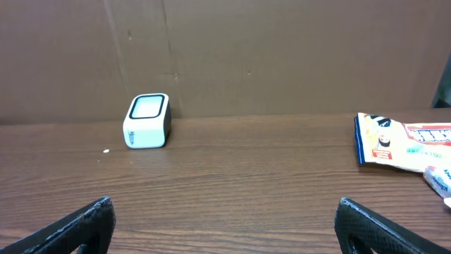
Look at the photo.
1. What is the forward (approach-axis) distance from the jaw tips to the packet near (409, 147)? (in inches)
10.1 in more.
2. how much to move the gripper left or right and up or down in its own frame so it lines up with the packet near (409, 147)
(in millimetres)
It's 307 mm to the right and 116 mm down.
